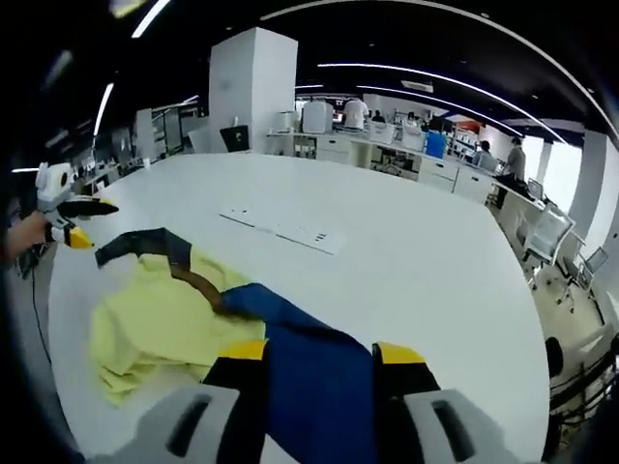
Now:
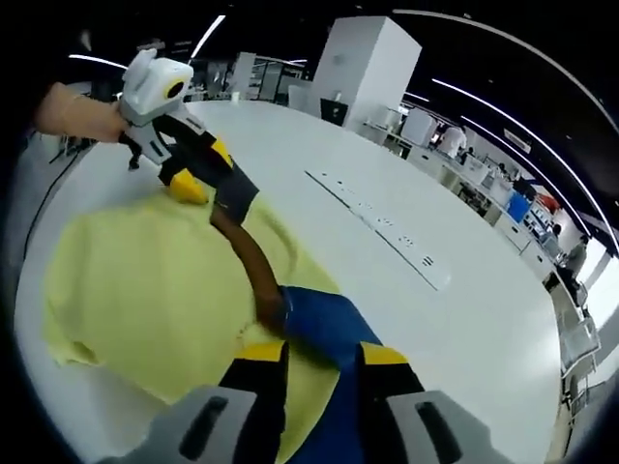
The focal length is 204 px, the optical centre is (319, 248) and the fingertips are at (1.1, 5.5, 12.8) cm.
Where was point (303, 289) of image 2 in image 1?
[233, 288]
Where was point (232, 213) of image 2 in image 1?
[182, 265]
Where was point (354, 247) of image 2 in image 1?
[261, 252]
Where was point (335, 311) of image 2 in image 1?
[253, 292]
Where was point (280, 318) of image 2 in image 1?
[227, 308]
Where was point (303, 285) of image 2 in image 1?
[232, 286]
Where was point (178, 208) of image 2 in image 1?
[151, 276]
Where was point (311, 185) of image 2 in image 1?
[225, 222]
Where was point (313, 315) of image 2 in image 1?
[242, 299]
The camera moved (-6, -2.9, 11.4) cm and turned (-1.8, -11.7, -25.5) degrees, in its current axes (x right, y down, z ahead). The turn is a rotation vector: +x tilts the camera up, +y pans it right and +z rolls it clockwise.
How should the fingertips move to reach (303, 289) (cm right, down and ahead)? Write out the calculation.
Match in image 1: (233, 288)
Lens distortion: small
With the camera's turn undone = (233, 288) rotated by (1.8, 11.7, 25.5) degrees = (271, 250)
Disparity in y = 250 - 289 = -39 px
Pixels from centre = 250 - 248 = 2 px
Depth = (focal length * move down - pixels from centre * move ahead) / disparity = (204 * (-2.9) - 2 * 11.4) / (-39) = (-591.6 - 22.8) / (-39) = -614.4 / (-39) = 15.8 cm
Right of the camera = (x - centre x) * depth / focal length = (303 - 319) * 15.8 / 204 = -1.2 cm
Down from the camera = (y - centre y) * depth / focal length = (289 - 248) * 15.8 / 204 = 3.2 cm
Offset = (right, down, depth) - fingertips = (-1.2, 3.2, 15.8) - (1.1, 5.5, 12.8) = (-2.3, -2.3, 3.0) cm
Would the fingertips close on that exact spot? no
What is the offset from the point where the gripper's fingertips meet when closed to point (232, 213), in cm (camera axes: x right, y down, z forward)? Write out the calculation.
Match in image 1: (182, 265)
Lens distortion: too large to triangulate
Depth ≈ 19.7 cm
Right of the camera ≈ -9.0 cm
Down from the camera ≈ -3.7 cm
Offset = (right, down, depth) - fingertips = (-9.0, -3.7, 19.7) - (1.1, 5.5, 12.8) = (-10.1, -9.2, 6.9) cm
Would the fingertips close on that exact spot? no
